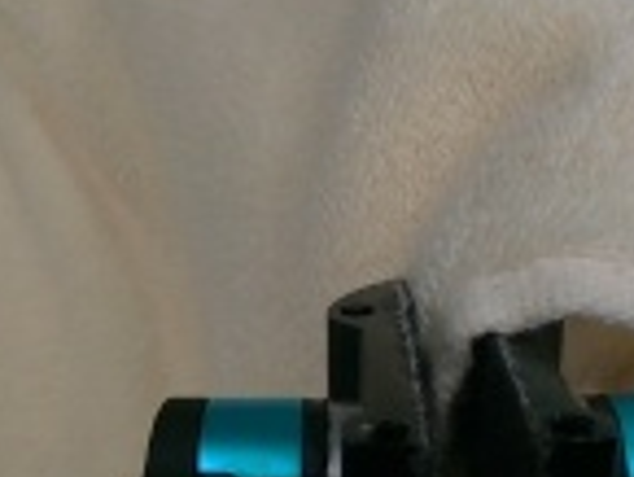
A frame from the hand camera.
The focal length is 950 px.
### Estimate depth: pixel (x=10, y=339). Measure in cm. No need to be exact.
27 centimetres

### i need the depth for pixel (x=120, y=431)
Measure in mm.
246 millimetres

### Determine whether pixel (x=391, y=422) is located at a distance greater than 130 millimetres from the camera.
no

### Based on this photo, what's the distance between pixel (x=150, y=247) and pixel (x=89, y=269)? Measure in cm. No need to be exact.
2 centimetres

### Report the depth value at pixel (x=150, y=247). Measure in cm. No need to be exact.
29 centimetres

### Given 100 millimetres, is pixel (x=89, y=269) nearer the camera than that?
no

